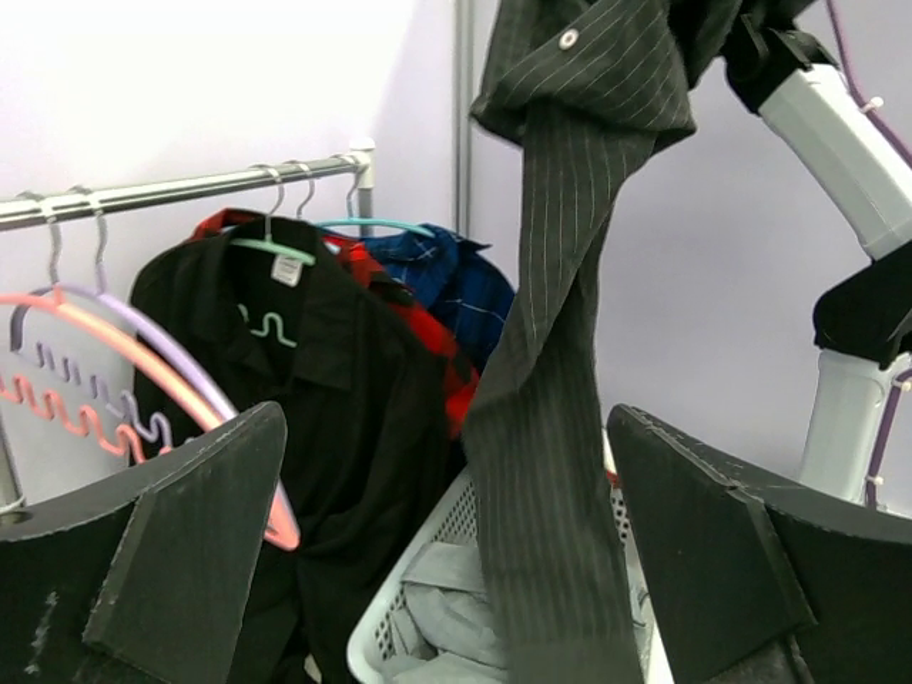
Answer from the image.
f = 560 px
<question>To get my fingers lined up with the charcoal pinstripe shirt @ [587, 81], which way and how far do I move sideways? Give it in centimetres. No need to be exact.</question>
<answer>9 centimetres right</answer>
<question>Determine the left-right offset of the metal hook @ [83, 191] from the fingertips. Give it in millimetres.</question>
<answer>270 millimetres left</answer>
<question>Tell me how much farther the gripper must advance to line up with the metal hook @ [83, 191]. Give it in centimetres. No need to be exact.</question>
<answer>approx. 26 centimetres</answer>
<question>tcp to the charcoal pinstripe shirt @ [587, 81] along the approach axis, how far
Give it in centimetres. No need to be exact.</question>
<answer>approx. 29 centimetres</answer>
